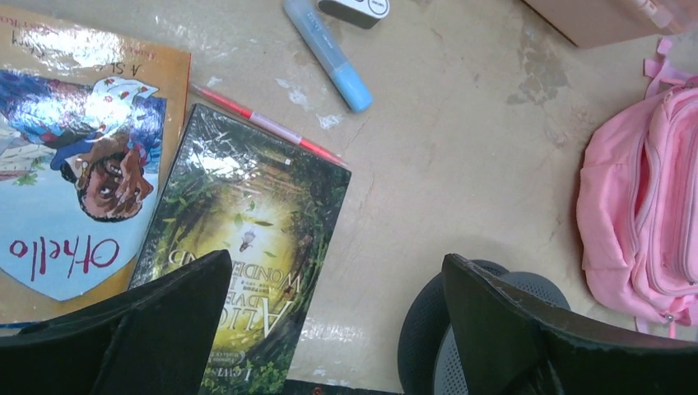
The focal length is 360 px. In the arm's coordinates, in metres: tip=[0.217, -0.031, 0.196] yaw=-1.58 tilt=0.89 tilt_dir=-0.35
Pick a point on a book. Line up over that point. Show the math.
Book: at (253, 197)
Going straight down, the gripper lands at: (267, 224)
Gap right in the image ≈ -0.012 m
Gap up in the image ≈ 0.023 m
Image right, in the arm's axes = (cos(yaw), sin(yaw)) = (cos(-1.58), sin(-1.58)) = (-0.009, -1.000)
Image up, in the arm's axes = (-sin(yaw), cos(yaw)) = (1.000, -0.009)
Move = gap right × image right + gap up × image up = -0.012 × (-0.009, -1.000) + 0.023 × (1.000, -0.009) = (0.023, 0.012) m
Goal = tip + move = (0.217, -0.031) + (0.023, 0.012) = (0.240, -0.019) m
Length of the move = √(0.023² + 0.012²) = 0.026 m
Lined up before moving (within 0.02 m)? 0.026 ≥ 0.02, so no
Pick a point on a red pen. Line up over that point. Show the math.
Red pen: at (282, 132)
Going straight down, the gripper lands at: (267, 224)
Gap right in the image ≈ 0.015 m
Gap up in the image ≈ 0.081 m
Image right, in the arm's axes = (cos(yaw), sin(yaw)) = (cos(-1.58), sin(-1.58)) = (-0.009, -1.000)
Image up, in the arm's axes = (-sin(yaw), cos(yaw)) = (1.000, -0.009)
Move = gap right × image right + gap up × image up = 0.015 × (-0.009, -1.000) + 0.081 × (1.000, -0.009) = (0.081, -0.016) m
Goal = tip + move = (0.217, -0.031) + (0.081, -0.016) = (0.298, -0.047) m
Length of the move = √(0.081² + (-0.016)²) = 0.083 m
Lined up before moving (within 0.02 m)? 0.083 ≥ 0.02, so no
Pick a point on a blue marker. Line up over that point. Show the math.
Blue marker: at (337, 59)
Going straight down, the gripper lands at: (267, 224)
Gap right in the image ≈ 0.064 m
Gap up in the image ≈ 0.151 m
Image right, in the arm's axes = (cos(yaw), sin(yaw)) = (cos(-1.58), sin(-1.58)) = (-0.009, -1.000)
Image up, in the arm's axes = (-sin(yaw), cos(yaw)) = (1.000, -0.009)
Move = gap right × image right + gap up × image up = 0.064 × (-0.009, -1.000) + 0.151 × (1.000, -0.009) = (0.150, -0.065) m
Goal = tip + move = (0.217, -0.031) + (0.150, -0.065) = (0.367, -0.096) m
Length of the move = √(0.150² + (-0.065)²) = 0.163 m
Lined up before moving (within 0.02 m)? 0.163 ≥ 0.02, so no
